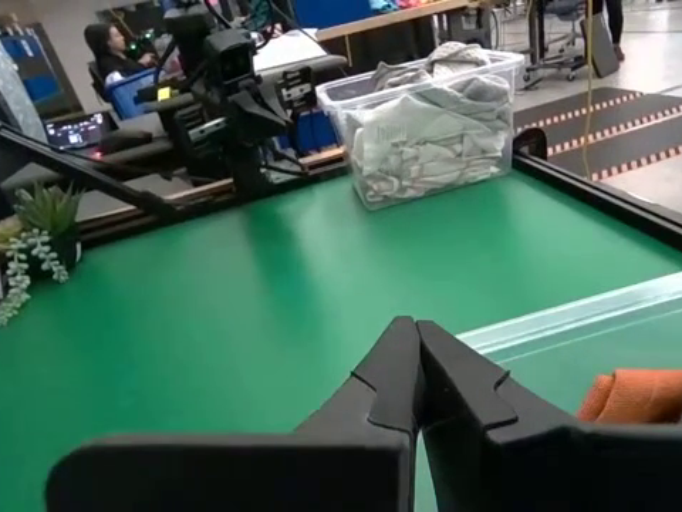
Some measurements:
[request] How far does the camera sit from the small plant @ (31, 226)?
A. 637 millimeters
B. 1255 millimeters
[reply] A. 637 millimeters
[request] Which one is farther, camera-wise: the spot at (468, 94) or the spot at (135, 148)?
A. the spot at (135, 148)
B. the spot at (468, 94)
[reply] A. the spot at (135, 148)
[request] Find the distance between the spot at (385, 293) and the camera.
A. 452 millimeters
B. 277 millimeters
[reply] A. 452 millimeters
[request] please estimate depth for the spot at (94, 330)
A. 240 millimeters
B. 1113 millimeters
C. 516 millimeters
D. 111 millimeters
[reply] C. 516 millimeters
